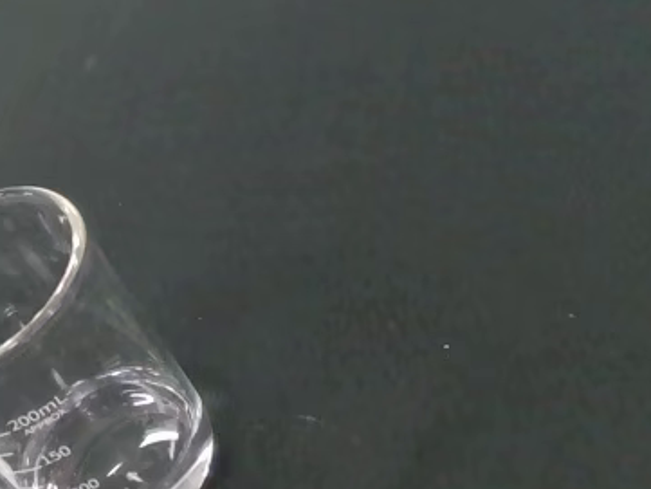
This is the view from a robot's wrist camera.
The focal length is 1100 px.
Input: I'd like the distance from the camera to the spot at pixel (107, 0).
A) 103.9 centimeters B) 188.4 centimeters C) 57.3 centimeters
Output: C) 57.3 centimeters
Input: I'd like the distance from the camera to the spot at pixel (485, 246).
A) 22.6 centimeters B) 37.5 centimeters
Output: B) 37.5 centimeters
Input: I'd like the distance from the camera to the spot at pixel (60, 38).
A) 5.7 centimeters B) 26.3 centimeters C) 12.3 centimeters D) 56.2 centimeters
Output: D) 56.2 centimeters
